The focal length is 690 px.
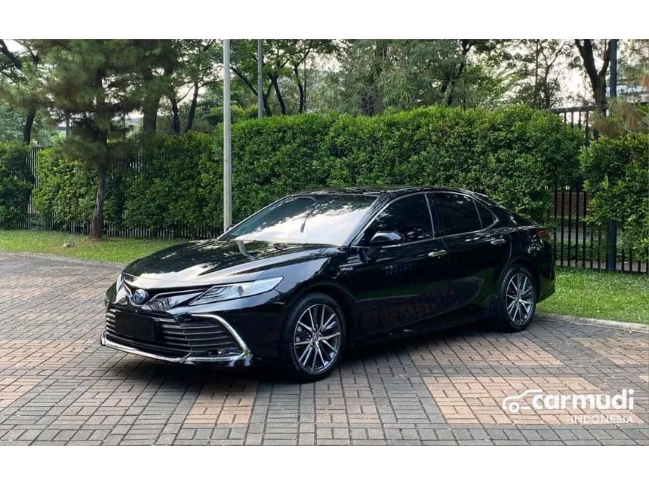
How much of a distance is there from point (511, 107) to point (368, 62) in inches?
434

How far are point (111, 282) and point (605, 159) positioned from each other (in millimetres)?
7831

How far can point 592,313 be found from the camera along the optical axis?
7848 mm

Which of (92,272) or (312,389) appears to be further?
(92,272)

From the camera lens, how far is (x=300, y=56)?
3016cm

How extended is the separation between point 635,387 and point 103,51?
13487mm

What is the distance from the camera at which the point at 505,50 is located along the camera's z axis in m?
23.8

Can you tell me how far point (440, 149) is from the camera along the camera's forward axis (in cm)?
1216

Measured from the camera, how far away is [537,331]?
7191 millimetres

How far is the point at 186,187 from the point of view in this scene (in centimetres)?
1725

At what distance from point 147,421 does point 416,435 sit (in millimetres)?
1725

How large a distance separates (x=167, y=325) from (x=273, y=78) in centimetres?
2867

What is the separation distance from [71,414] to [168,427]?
0.76 metres

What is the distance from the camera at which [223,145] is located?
1439 cm

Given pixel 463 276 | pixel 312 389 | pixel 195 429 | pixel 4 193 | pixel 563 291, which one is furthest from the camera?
pixel 4 193

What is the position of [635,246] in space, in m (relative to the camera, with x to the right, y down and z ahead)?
(4.59, 0.06, 10.20)

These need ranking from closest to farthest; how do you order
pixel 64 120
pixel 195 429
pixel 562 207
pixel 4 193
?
1. pixel 195 429
2. pixel 562 207
3. pixel 64 120
4. pixel 4 193

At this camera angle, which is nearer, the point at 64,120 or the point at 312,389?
the point at 312,389

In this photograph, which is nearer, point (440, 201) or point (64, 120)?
point (440, 201)

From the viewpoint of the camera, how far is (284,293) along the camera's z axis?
16.8 ft

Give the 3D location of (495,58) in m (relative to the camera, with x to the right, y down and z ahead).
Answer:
(6.05, -6.55, 24.52)

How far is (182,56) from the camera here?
55.2 ft

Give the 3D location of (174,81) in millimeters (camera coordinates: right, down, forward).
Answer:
(-3515, -3807, 16250)
